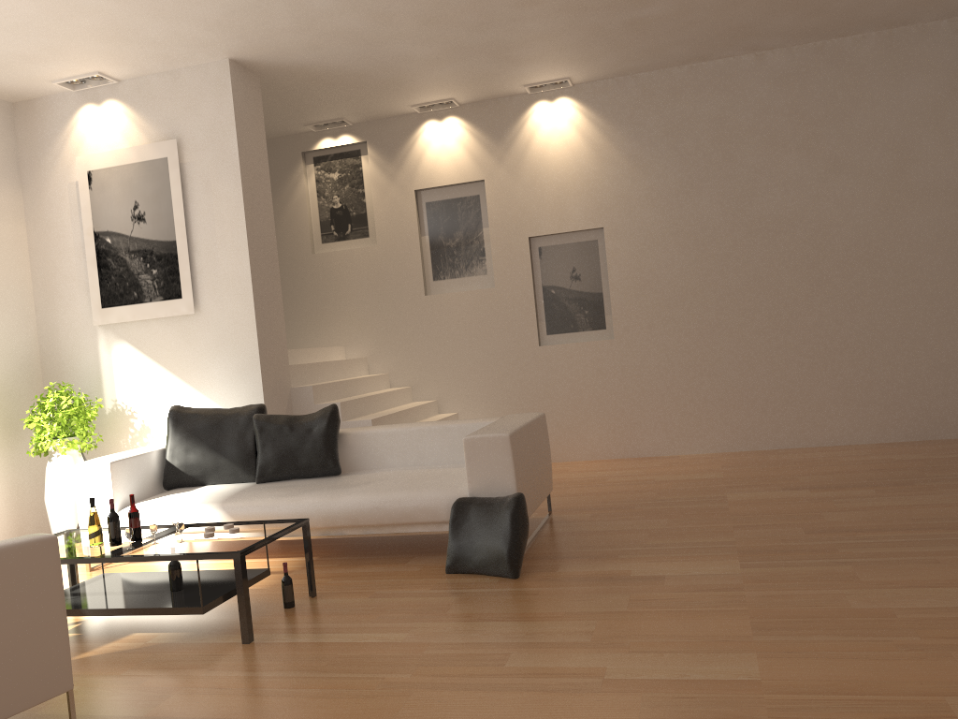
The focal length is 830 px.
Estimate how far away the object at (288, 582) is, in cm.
435.4
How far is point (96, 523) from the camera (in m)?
4.29
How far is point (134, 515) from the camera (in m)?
4.34
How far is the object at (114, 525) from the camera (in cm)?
429.7
